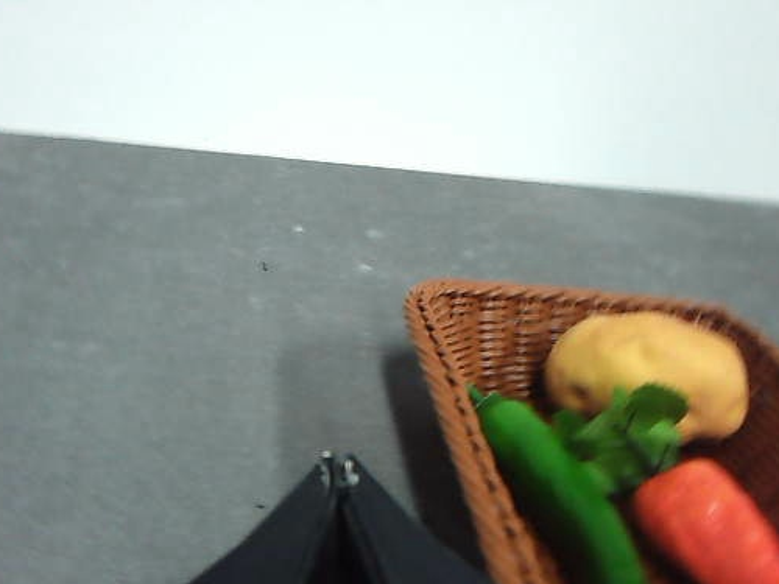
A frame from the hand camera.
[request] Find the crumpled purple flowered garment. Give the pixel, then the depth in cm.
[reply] not in the image
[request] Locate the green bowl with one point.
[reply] not in view
[request] Find a potato and give the pixel.
[reply] [647, 369]
